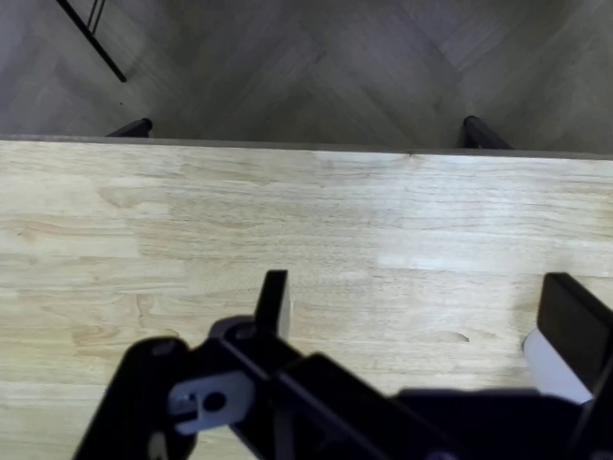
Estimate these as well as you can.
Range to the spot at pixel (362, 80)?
1.126m
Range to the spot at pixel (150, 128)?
1.213m
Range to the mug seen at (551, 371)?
0.511m
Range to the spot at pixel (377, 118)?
1.157m
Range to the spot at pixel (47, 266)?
0.591m
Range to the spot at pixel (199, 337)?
0.618m
